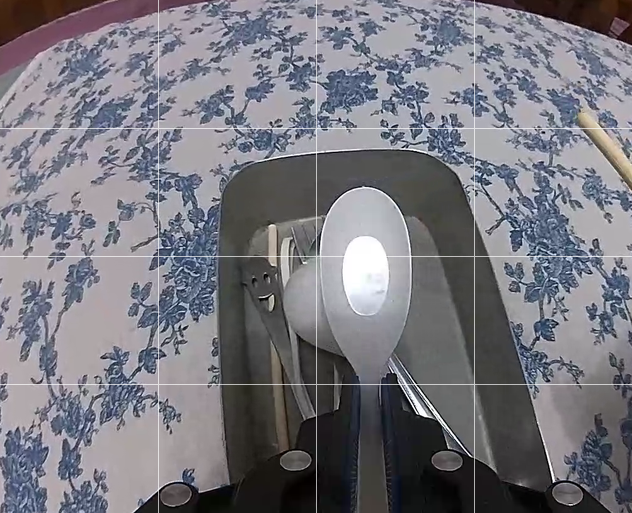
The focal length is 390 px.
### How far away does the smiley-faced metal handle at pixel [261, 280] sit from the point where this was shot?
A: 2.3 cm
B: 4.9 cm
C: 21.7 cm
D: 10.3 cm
C

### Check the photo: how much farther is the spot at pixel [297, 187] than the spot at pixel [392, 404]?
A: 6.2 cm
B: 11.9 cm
B

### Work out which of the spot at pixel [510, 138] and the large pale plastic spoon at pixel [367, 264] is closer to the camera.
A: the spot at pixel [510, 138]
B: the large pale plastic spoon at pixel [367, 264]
B

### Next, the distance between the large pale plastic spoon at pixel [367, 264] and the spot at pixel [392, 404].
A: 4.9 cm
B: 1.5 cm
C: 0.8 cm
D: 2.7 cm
A

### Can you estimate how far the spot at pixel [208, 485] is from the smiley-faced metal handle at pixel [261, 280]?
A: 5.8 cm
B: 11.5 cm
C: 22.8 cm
B

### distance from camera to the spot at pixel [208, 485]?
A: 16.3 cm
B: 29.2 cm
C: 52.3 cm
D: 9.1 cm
A

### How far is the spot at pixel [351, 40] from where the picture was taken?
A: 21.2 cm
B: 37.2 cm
B

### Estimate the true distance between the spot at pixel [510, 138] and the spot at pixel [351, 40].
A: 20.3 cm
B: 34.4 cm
A

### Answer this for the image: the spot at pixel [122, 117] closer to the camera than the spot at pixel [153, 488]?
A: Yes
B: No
B

